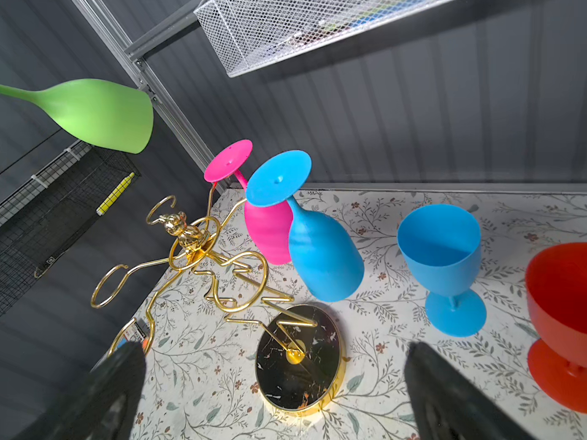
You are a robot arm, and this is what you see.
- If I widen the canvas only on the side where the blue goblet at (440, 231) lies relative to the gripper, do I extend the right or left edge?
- right
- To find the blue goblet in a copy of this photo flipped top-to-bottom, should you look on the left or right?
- right
